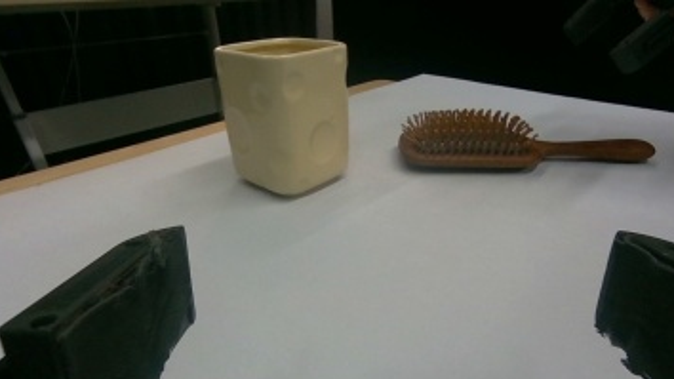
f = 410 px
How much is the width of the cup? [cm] 9.8
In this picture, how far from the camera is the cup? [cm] 29.5
